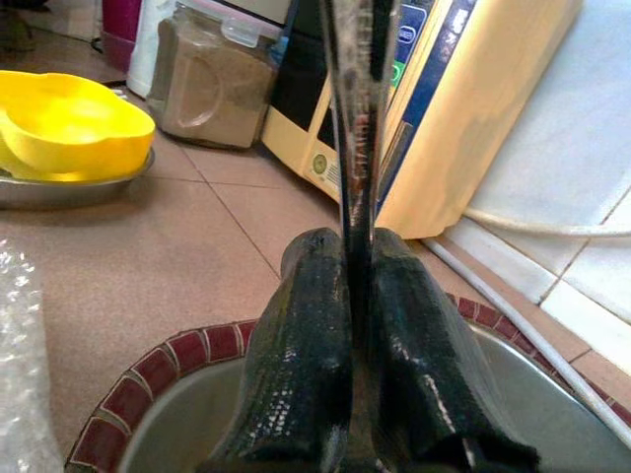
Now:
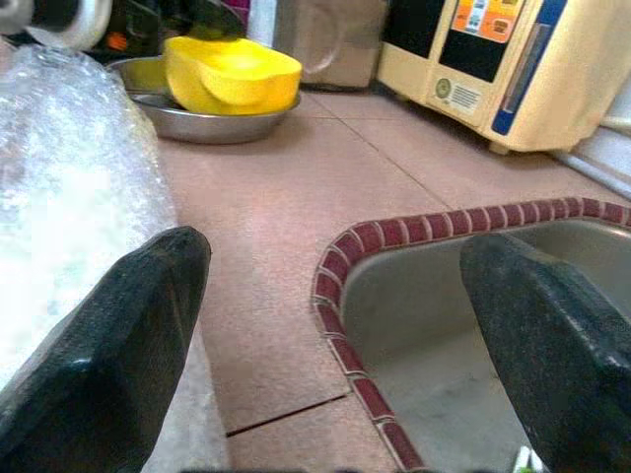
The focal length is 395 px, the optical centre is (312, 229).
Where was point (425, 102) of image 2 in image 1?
[303, 175]
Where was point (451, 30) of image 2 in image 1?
[329, 108]
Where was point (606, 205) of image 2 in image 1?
[460, 300]
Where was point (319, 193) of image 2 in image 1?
[146, 286]
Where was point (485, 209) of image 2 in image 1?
hidden
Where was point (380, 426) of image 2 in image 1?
out of view
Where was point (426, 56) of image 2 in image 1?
[306, 129]
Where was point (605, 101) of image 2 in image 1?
[466, 195]
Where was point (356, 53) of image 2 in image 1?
[238, 113]
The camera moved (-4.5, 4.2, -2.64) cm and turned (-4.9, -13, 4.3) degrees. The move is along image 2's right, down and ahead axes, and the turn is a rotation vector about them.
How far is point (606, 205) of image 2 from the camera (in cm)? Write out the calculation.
Match in image 1: (460, 300)
Lens distortion: small
Without the rotation = (460, 300) rotated by (4.9, 13, -4.3) degrees = (576, 256)
Disparity in y = 256 - 205 = 51 px
Pixels from centre = 256 - 229 = 27 px
Depth = (focal length * move down - pixels from centre * move ahead) / disparity = (395 * 4.2 - 27 * (-2.64)) / 51 = (1659 - (-71.28)) / 51 = 1730.28 / 51 = 33.9 cm
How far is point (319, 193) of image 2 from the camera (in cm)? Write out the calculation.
Match in image 1: (146, 286)
Lens distortion: small
Without the rotation = (146, 286) rotated by (4.9, 13, -4.3) degrees = (248, 257)
Disparity in x = 248 - 319 = -71 px
Pixels from centre = 248 - 312 = -64 px
Depth = (focal length * move right - pixels from centre * move ahead) / disparity = (395 * (-4.5) - (-64) * (-2.64)) / (-71) = (-1777.5 - 168.96) / (-71) = -1946.46 / (-71) = 27.4 cm
